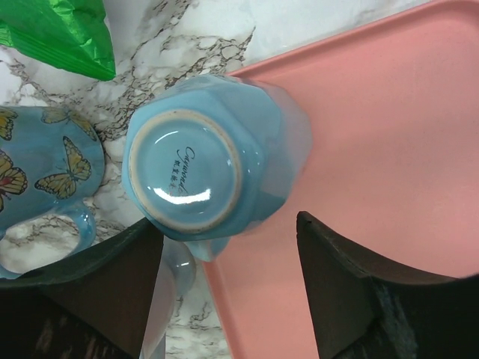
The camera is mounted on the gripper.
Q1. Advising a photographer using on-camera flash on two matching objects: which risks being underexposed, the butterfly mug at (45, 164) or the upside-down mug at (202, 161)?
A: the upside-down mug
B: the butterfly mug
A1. B

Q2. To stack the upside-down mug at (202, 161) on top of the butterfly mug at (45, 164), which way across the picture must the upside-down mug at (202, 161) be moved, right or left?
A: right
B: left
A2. B

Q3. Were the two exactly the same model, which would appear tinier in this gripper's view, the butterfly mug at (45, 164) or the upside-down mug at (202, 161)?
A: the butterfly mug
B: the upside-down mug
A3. A

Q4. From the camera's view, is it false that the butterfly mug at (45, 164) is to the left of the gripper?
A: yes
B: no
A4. B

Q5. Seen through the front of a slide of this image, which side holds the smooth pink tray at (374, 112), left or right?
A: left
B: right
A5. B

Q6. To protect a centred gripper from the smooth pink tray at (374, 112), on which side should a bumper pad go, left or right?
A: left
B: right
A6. B

